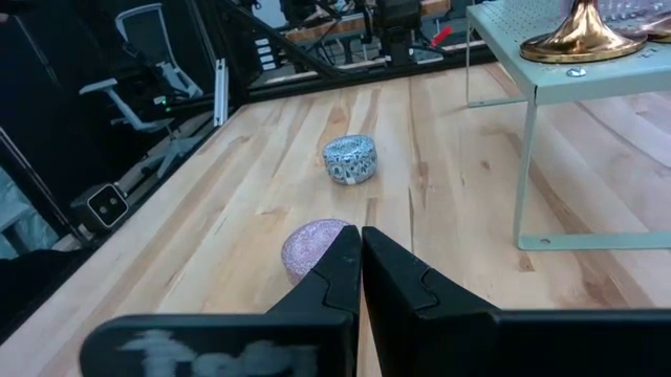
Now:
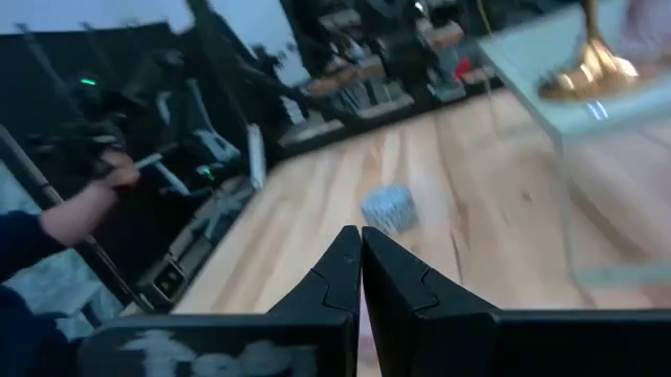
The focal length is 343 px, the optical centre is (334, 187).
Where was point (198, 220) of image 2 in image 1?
[151, 158]
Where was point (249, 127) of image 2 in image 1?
[216, 63]
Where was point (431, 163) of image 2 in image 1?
[399, 123]
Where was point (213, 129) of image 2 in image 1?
[175, 63]
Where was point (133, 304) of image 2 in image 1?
[70, 236]
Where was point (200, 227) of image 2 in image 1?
[153, 167]
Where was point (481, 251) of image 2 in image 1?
[436, 211]
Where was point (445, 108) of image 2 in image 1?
[420, 73]
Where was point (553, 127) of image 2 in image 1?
[532, 85]
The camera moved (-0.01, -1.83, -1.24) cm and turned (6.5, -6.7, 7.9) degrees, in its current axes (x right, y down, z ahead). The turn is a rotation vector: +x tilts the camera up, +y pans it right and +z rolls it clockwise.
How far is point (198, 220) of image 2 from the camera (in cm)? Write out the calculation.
Same point in image 1: (151, 158)
Lens distortion: small
With the camera's turn undone = (151, 158) rotated by (-6.5, 6.7, -7.9) degrees = (200, 219)
Parallax in x = 200 - 198 = 2 px, too small to triangulate
Depth by eye ≈ 287.8 cm
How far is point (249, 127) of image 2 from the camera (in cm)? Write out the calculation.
Same point in image 1: (216, 63)
Lens distortion: small
With the camera's turn undone = (216, 63) rotated by (-6.5, 6.7, -7.9) degrees = (250, 122)
Parallax in y = 122 - 127 = -5 px, too small to triangulate
Depth by eye ≈ 77.0 cm
